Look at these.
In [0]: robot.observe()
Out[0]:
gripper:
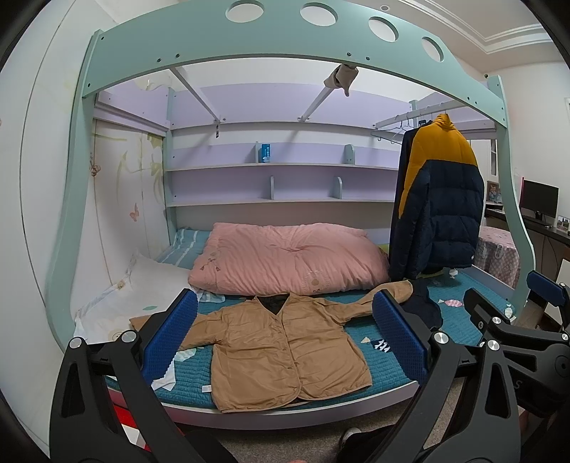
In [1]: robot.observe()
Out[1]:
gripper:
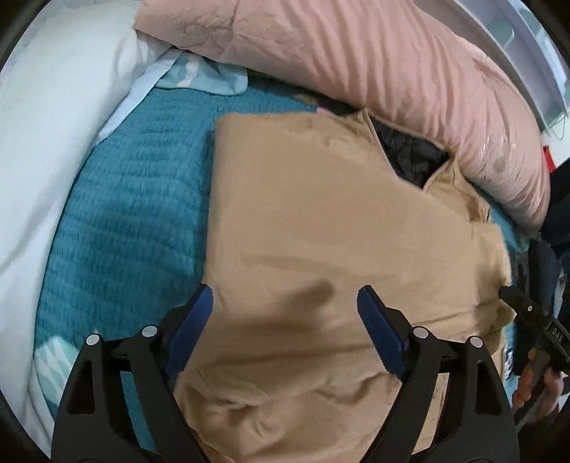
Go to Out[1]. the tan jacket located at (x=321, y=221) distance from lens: 162 millimetres
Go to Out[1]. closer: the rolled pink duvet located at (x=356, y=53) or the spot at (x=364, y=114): The rolled pink duvet located at (x=356, y=53)
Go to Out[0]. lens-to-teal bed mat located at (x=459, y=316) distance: 714 millimetres
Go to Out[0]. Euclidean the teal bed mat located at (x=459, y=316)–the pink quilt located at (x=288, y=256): 905 millimetres
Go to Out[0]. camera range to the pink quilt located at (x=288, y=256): 1044 millimetres
